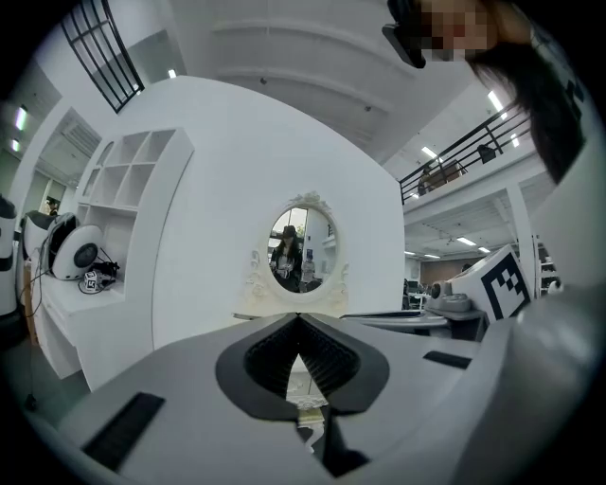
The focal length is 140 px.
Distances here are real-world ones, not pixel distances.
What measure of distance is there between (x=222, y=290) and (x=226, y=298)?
0.059 m

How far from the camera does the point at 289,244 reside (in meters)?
0.893

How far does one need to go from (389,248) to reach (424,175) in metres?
3.416

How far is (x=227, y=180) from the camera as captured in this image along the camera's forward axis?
89.5cm

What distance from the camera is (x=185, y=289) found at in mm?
727

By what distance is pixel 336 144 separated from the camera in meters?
1.132

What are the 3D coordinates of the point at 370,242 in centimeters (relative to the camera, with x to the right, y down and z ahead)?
(52.6, 0.0, 101.0)

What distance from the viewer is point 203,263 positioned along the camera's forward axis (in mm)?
782

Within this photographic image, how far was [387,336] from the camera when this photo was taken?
6.0cm

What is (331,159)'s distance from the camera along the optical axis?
108.3 centimetres

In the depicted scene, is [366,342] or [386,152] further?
[386,152]

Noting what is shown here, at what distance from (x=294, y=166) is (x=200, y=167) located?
0.723m

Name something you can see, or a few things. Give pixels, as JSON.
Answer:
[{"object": "oval mirror", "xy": [301, 249]}]

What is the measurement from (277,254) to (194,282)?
0.561m

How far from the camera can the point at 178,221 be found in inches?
30.76

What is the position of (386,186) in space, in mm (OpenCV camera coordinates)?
(803, -523, 1164)

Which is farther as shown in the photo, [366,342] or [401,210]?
[401,210]

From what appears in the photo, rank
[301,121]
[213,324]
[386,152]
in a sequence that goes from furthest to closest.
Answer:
1. [386,152]
2. [301,121]
3. [213,324]
